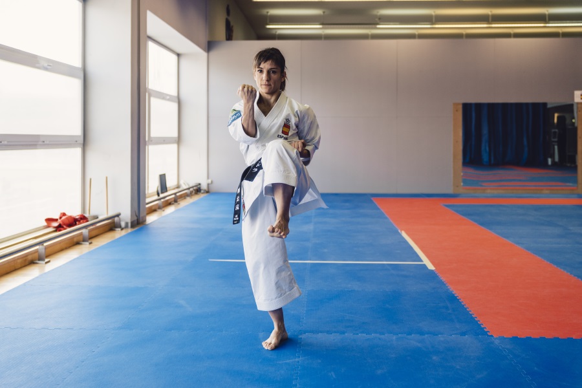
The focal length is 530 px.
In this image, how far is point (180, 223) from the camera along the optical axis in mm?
6367

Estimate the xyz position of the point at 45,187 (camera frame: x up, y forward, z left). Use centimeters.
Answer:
(6, 518, 241)

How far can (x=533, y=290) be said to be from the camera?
3518mm

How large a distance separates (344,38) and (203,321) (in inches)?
489

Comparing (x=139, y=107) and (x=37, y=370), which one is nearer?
(x=37, y=370)

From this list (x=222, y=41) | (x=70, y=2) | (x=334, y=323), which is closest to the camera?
(x=334, y=323)

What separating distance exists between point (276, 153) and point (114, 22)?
173 inches

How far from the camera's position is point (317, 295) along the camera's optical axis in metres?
3.43

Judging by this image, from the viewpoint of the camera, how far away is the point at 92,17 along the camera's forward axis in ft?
19.2

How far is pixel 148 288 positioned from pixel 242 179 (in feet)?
4.79

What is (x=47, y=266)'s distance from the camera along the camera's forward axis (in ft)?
13.8

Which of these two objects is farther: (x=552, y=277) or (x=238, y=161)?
(x=238, y=161)

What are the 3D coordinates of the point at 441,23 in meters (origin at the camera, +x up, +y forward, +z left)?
(4.01, 12.44, -3.55)

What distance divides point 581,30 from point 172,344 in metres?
13.9

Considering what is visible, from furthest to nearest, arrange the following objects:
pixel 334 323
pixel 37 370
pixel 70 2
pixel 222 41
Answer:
1. pixel 222 41
2. pixel 70 2
3. pixel 334 323
4. pixel 37 370

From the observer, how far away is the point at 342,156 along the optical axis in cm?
1004

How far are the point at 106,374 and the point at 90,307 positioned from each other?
1.00m

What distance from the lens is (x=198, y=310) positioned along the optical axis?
10.1 feet

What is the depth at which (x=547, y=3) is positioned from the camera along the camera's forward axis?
1082 cm

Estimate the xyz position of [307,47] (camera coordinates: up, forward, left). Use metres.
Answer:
(2.75, 9.91, -0.31)

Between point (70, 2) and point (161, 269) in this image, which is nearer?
point (161, 269)

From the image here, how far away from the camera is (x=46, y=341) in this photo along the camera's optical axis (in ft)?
8.45

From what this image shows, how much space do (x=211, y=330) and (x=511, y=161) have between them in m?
9.23
